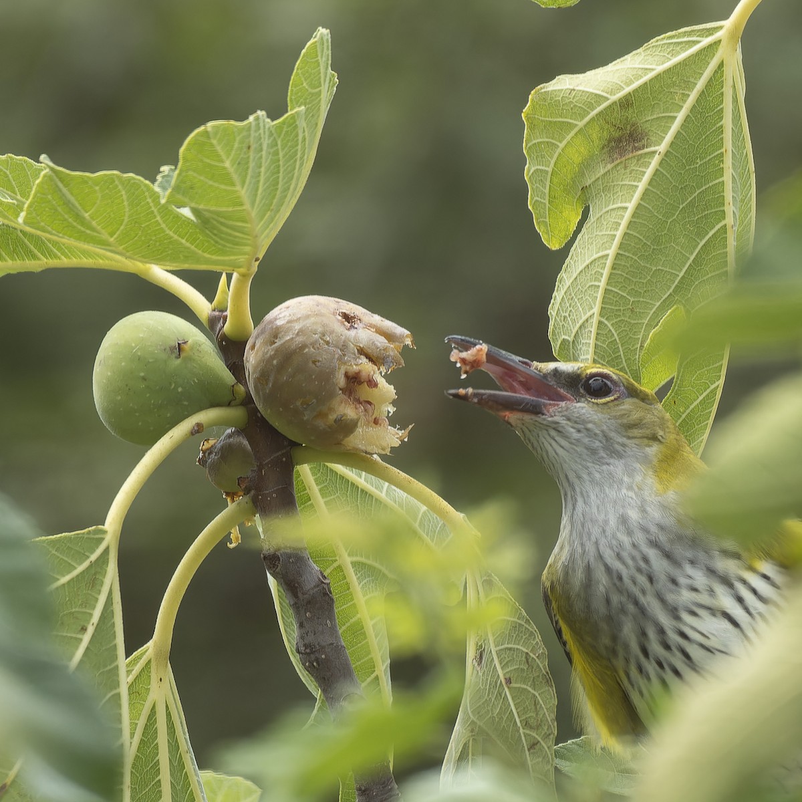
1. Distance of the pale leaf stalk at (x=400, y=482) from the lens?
approx. 28.7 cm
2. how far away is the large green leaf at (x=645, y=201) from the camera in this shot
approx. 32.6 cm
